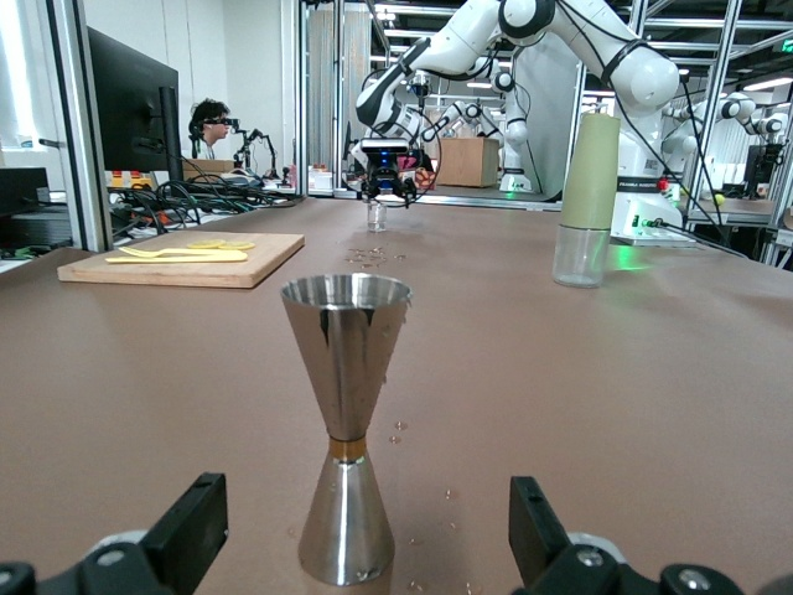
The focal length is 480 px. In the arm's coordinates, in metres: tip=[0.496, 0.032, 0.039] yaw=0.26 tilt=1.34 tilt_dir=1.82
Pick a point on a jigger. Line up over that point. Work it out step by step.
Jigger: pixel (345, 316)
Where the gripper would land: below the image
Offset right in the image ≈ -0.009 m
Offset up in the image ≈ 0.009 m
Image right, in the arm's axes = (cos(yaw), sin(yaw)) = (cos(0.26), sin(0.26)) = (0.966, 0.257)
Image up, in the arm's axes = (-sin(yaw), cos(yaw)) = (-0.257, 0.966)
Move = offset right · image right + offset up · image up = -0.009 · (0.966, 0.257) + 0.009 · (-0.257, 0.966) = (-0.011, 0.006) m
New position = tip + move = (0.496, 0.032) + (-0.011, 0.006) = (0.485, 0.038) m
Length of the move = √((-0.011)² + 0.006²) = 0.013 m
Lined up before the move (within 0.02 m)? 0.013 < 0.02, so yes
